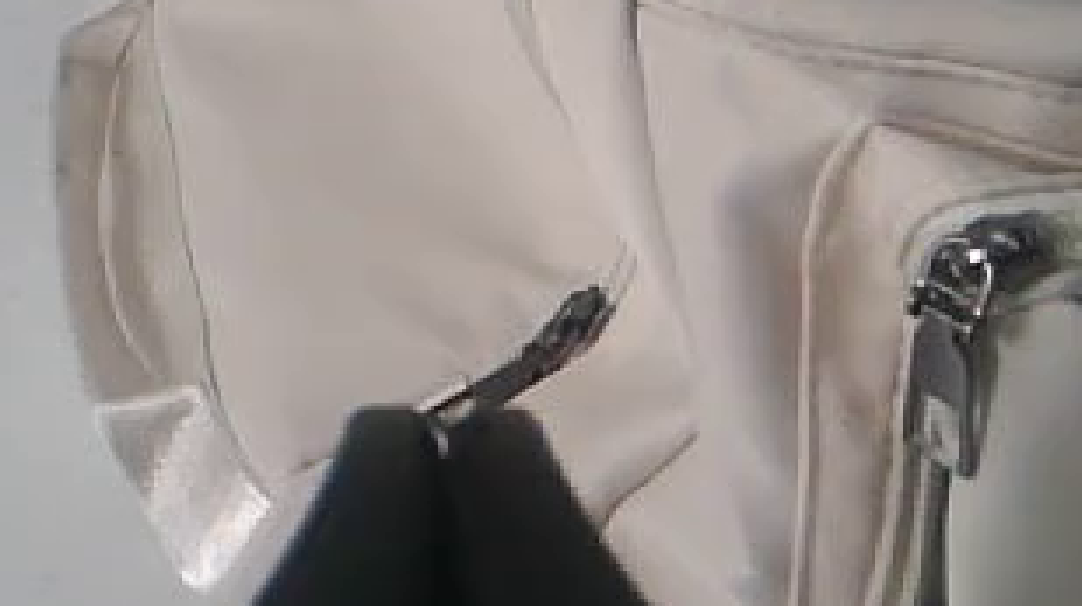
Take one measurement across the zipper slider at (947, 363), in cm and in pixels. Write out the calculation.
Actual size ≈ 3.1 cm
Endpoints: (922, 450), (991, 219)
Size in the image = sqrt((991 - 922)^2 + (450 - 219)^2) = 241 px
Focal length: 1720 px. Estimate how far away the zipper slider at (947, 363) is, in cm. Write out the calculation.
Distance from the camera = focal length * actual size / size in the image = 1720 * 3.1 / 241 = 22.1 cm
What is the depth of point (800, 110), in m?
0.22
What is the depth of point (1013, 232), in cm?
20.6
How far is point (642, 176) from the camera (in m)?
0.25
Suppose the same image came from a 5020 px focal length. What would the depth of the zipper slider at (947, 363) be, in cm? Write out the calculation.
Distance from the camera = focal length * actual size / size in the image = 5020 * 3.1 / 241 = 64.6 cm
